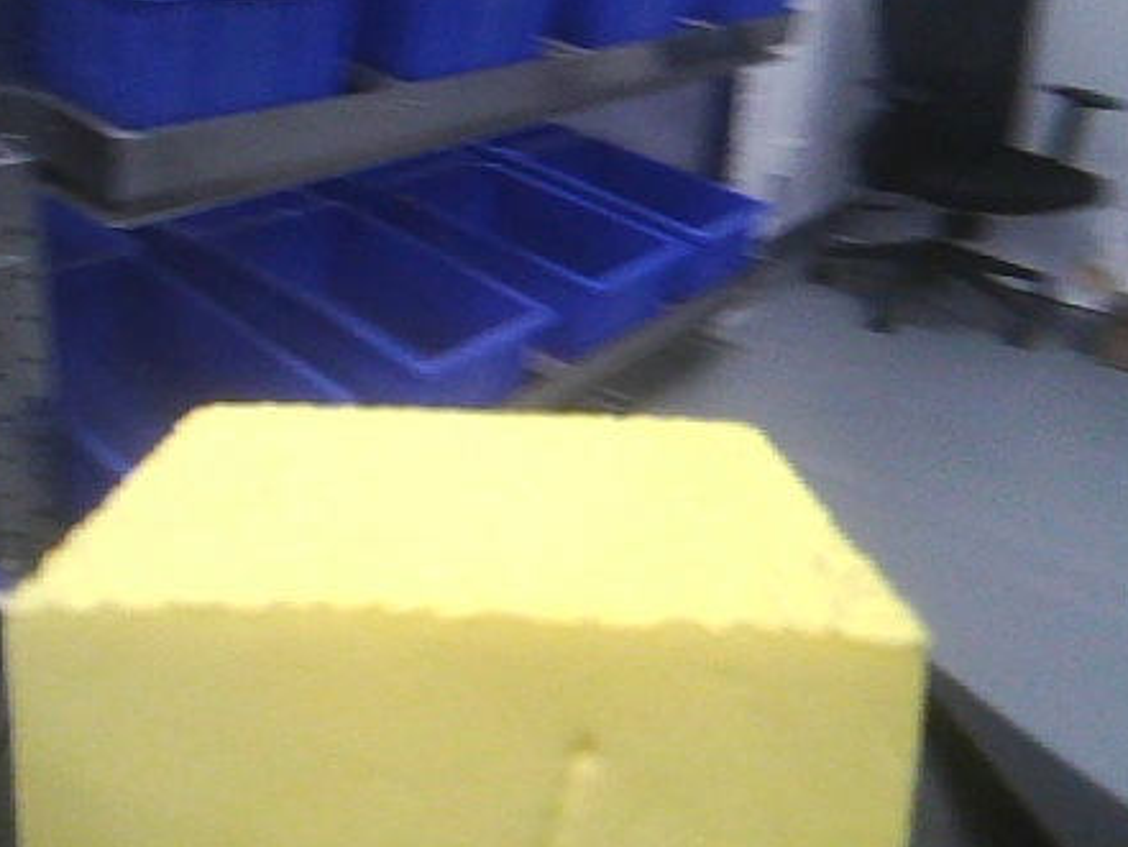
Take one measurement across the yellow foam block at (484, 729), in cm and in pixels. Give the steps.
True span ≈ 5.7 cm
Edges: (11, 729), (919, 729)
Apparent span = 919 - 11 = 908 px
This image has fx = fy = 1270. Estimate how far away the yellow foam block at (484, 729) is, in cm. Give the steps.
Depth = focal length * true span / apparent span = 1270 * 5.7 / 908 = 8.0 cm
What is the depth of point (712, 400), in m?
3.703
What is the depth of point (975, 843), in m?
0.090
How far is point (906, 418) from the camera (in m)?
3.700
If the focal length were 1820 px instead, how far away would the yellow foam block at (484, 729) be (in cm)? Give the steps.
Depth = focal length * true span / apparent span = 1820 * 5.7 / 908 = 11.4 cm
